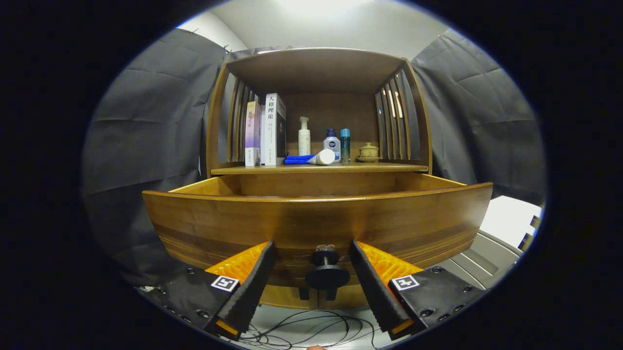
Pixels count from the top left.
<question>Tell which is farther away: the countertop near column 319, row 168 or pixel column 296, row 257.</question>
<answer>The countertop near column 319, row 168</answer>
<question>Would you say the wooden drawer near column 316, row 218 sits under 0.3 m away from the camera?</question>
<answer>Yep</answer>
<question>please estimate depth for pixel column 283, row 127</question>
<answer>0.53 m</answer>
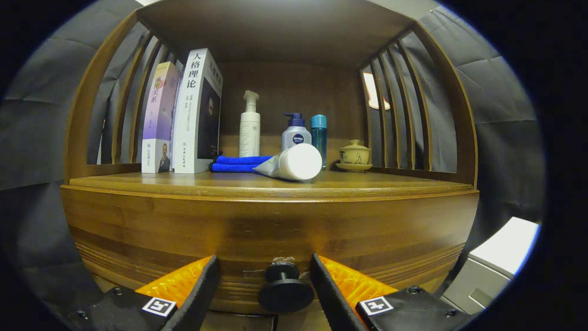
<question>Tell which is farther away: the white tube near column 293, row 163 or the smaller pump bottle near column 296, row 133.</question>
<answer>The smaller pump bottle</answer>
<question>Would you say the small lidded ceramic cup near column 355, row 154 sits under 0.2 m away from the camera?</question>
<answer>Nope</answer>
<question>please estimate depth for the white pump bottle near column 249, row 124</question>
<answer>0.37 m</answer>
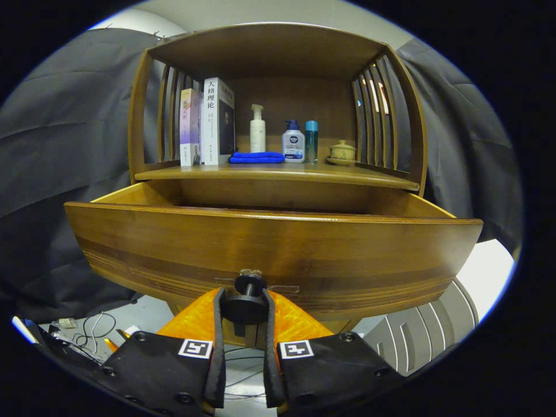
<question>Tell which is farther away: the knob near column 244, row 307 or the drawer near column 273, row 249.</question>
<answer>The drawer</answer>
<question>Would you say pixel column 330, row 91 sits under 1 m away from the camera?</question>
<answer>Yep</answer>
<question>please estimate depth for the small lidded cup near column 341, row 152</question>
<answer>0.48 m</answer>
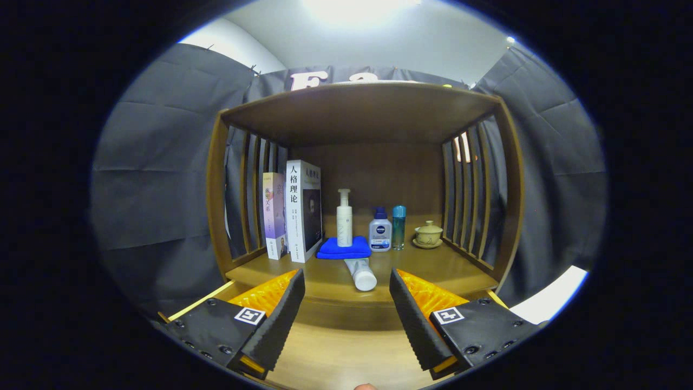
<question>Tell which is farther away: the open cabinet near column 216, row 179 or the folded blue cloth near column 343, row 249.</question>
<answer>The folded blue cloth</answer>
<question>Would you say the white pump bottle near column 344, row 218 sits under 0.6 m away from the camera?</question>
<answer>Yep</answer>
<question>please estimate depth for the worktop near column 433, row 271</question>
<answer>0.32 m</answer>
